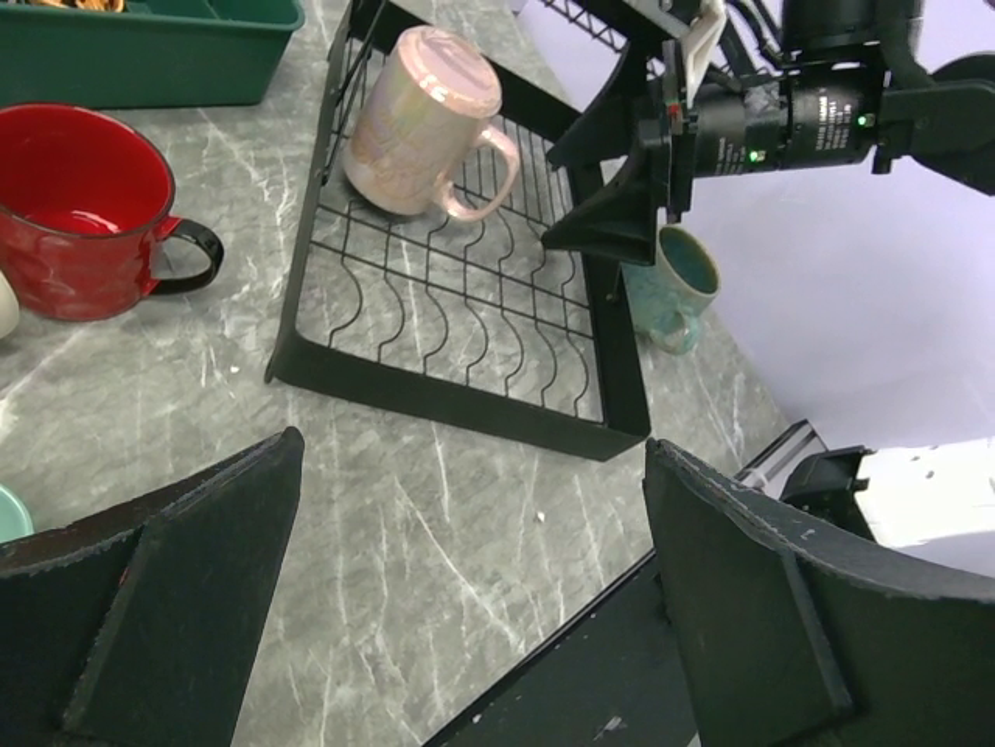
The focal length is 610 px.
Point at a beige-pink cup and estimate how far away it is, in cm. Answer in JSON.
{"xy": [432, 100], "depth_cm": 42.7}
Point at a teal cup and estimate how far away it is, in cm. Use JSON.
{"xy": [672, 291], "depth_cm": 59.0}
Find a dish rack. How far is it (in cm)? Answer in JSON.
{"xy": [432, 318], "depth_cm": 50.5}
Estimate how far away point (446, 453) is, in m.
0.450
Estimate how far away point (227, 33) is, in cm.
42.2
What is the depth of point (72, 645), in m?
0.069
